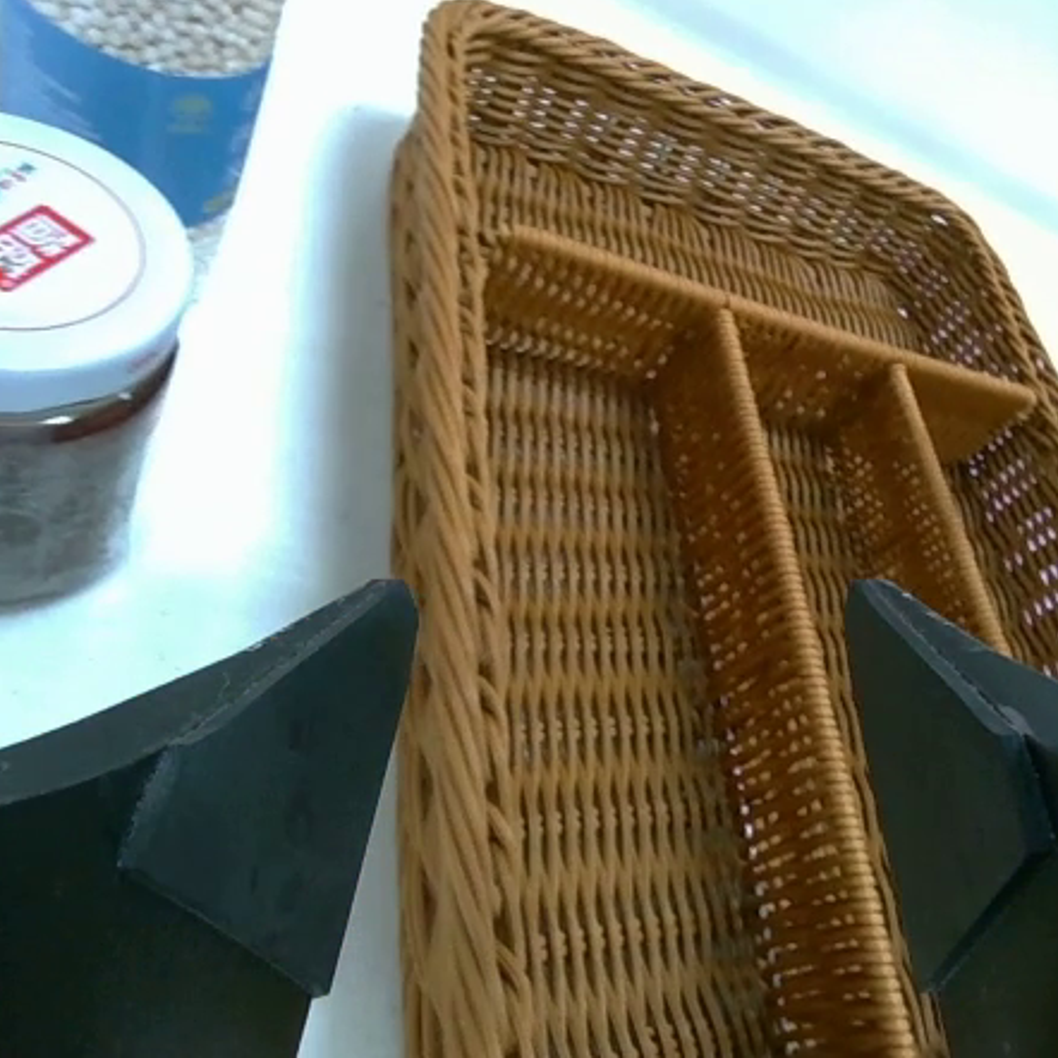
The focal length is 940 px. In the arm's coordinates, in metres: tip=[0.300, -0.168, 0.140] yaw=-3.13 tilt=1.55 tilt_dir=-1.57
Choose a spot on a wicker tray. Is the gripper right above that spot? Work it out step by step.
Wicker tray: at (685, 326)
Spot straight below the gripper: (468, 743)
Gap right in the picture ≈ 0.062 m
Gap up in the picture ≈ 0.171 m
Picture right, in the arm's axes = (cos(yaw), sin(yaw)) = (cos(-3.13), sin(-3.13)) = (-1.000, -0.012)
Picture up, in the arm's axes = (-sin(yaw), cos(yaw)) = (0.012, -1.000)
Move = gap right × picture right + gap up × picture up = 0.062 × (-1.000, -0.012) + 0.171 × (0.012, -1.000) = (-0.060, -0.172) m
Target = tip + move = (0.300, -0.168) + (-0.060, -0.172) = (0.240, -0.340) m
Distance to move = √((-0.060)² + (-0.172)²) = 0.182 m
Lined up (within 0.02 m)? 0.182 ≥ 0.02, so no
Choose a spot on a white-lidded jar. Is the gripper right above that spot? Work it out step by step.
White-lidded jar: at (46, 257)
Spot straight below the gripper: (468, 743)
Gap right in the picture ≈ -0.101 m
Gap up in the picture ≈ 0.055 m
Picture right, in the arm's axes = (cos(yaw), sin(yaw)) = (cos(-3.13), sin(-3.13)) = (-1.000, -0.012)
Picture up, in the arm's axes = (-sin(yaw), cos(yaw)) = (0.012, -1.000)
Move = gap right × picture right + gap up × picture up = -0.101 × (-1.000, -0.012) + 0.055 × (0.012, -1.000) = (0.102, -0.054) m
Target = tip + move = (0.300, -0.168) + (0.102, -0.054) = (0.402, -0.222) m
Distance to move = √(0.102² + (-0.054)²) = 0.115 m
Lined up (within 0.02 m)? 0.115 ≥ 0.02, so no
